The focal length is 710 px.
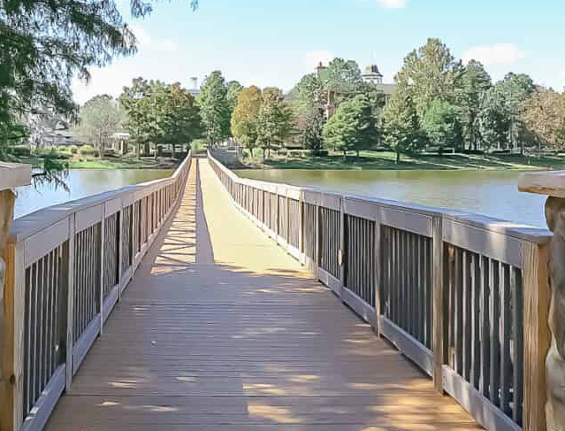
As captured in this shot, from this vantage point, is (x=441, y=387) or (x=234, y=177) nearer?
(x=441, y=387)

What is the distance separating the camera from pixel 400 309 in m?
4.56

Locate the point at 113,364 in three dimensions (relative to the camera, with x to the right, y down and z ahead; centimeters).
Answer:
(-99, 85, 423)

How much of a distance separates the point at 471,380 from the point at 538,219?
17.6 m

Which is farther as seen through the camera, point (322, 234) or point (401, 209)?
point (322, 234)

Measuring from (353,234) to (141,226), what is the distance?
3.57 m

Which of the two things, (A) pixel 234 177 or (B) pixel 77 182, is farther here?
(B) pixel 77 182

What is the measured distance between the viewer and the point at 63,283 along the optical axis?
3590mm

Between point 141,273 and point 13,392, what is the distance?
4.88m

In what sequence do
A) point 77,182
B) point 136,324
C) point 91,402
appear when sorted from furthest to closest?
point 77,182
point 136,324
point 91,402

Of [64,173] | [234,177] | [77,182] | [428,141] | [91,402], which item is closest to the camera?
[91,402]

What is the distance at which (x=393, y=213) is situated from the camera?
178 inches

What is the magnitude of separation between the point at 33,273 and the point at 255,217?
11019 mm

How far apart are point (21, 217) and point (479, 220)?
2.06 meters

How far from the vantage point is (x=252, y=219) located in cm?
1404

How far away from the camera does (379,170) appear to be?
60374mm

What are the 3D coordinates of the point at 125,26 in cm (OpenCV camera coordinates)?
(-141, -168, 604)

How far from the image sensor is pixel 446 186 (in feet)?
119

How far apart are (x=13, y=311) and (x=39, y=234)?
386 mm

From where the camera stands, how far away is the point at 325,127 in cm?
7356

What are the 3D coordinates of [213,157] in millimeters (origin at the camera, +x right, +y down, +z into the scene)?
(-4601, -3941, 46097)

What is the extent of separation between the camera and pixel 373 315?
16.7 feet

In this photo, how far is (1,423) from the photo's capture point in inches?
101
